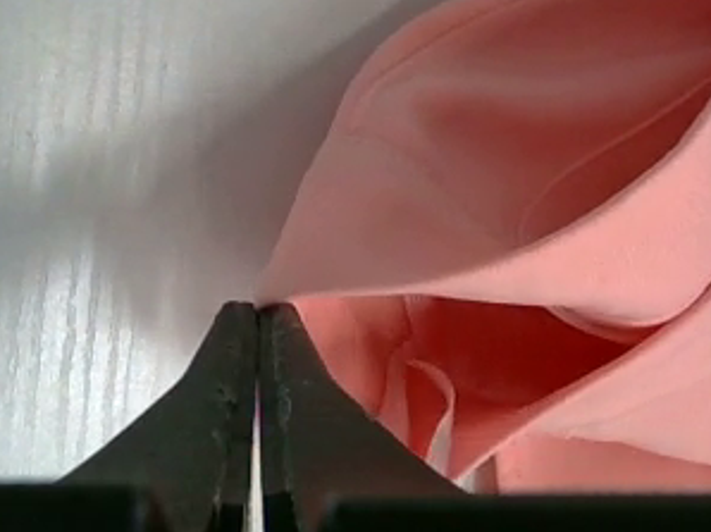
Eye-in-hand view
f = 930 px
<question>What depth does the camera see the point at 158,249 at? Report lengths in centimetres.</question>
<answer>18.3 cm</answer>
<question>From where this photo was taken, how far away is the point at 213,194? Report lengths in centimetres.</question>
<answer>18.8 cm</answer>
<question>Work out whether the point at 607,165 or the point at 235,440 is the more distant one.</question>
<answer>the point at 607,165</answer>
<question>What distance is the point at 433,5 from the camera at? Report lengths in centimetres.</question>
<answer>20.7 cm</answer>
